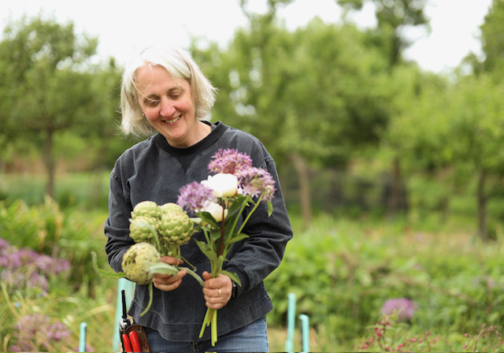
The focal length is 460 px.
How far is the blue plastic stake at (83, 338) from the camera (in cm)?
220.5
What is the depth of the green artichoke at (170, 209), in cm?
125.0
